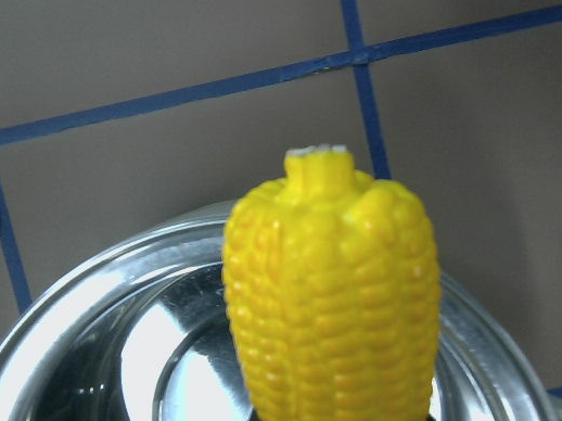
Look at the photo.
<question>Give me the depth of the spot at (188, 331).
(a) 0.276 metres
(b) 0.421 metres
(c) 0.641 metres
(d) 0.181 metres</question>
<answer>a</answer>
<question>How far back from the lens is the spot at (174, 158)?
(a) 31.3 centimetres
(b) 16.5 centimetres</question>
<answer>a</answer>
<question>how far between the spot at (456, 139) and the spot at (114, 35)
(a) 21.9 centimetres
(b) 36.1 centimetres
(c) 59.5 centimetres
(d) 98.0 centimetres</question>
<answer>a</answer>
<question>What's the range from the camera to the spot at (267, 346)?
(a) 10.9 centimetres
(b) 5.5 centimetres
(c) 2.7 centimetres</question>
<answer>a</answer>
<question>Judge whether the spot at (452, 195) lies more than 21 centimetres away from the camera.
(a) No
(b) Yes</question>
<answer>b</answer>
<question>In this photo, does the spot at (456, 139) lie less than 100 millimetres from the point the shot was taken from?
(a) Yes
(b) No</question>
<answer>b</answer>
